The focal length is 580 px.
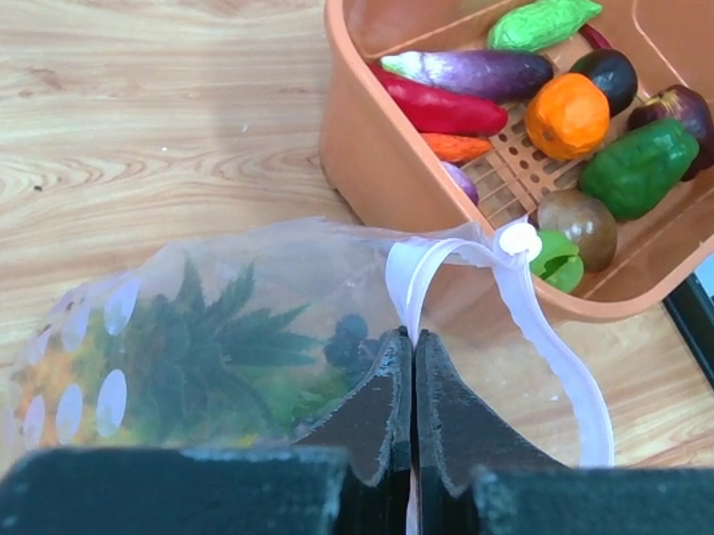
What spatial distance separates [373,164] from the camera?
369mm

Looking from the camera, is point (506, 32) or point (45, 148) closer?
point (45, 148)

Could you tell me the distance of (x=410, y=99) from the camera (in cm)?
44.3

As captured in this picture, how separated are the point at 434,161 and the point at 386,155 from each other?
0.155ft

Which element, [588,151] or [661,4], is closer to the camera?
[588,151]

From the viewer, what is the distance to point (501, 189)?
496 millimetres

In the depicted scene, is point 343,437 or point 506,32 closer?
point 343,437

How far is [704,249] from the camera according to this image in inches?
12.88

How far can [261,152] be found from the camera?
476mm

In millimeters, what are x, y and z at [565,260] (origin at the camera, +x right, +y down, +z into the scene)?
(158, -6, 423)

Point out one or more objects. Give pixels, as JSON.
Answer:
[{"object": "zip-top bag", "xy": [193, 336]}]

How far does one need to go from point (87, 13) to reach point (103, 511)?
0.538 m

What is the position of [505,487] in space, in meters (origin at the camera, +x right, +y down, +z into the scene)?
(0.009, 0.013, 0.033)

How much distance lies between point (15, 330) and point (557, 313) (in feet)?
1.114

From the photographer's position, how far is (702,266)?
1.617ft

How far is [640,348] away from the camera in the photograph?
1.607 ft

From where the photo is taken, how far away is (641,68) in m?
0.557

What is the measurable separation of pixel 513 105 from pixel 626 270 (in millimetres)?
181
